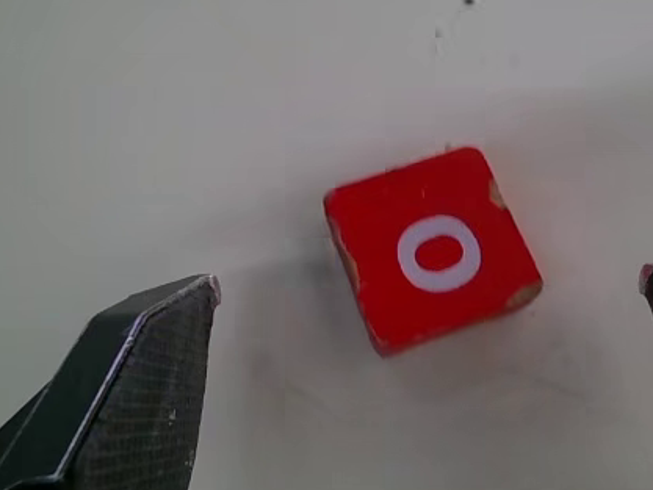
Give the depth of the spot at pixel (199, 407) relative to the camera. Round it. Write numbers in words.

nine centimetres

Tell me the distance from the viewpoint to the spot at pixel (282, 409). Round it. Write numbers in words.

eleven centimetres

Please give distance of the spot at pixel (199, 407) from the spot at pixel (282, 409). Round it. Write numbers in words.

two centimetres

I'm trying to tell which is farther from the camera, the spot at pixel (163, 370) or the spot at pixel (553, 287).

the spot at pixel (553, 287)

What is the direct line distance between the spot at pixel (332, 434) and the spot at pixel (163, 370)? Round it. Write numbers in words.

four centimetres

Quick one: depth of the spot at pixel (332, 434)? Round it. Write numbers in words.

ten centimetres

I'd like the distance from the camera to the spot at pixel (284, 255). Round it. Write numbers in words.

twelve centimetres

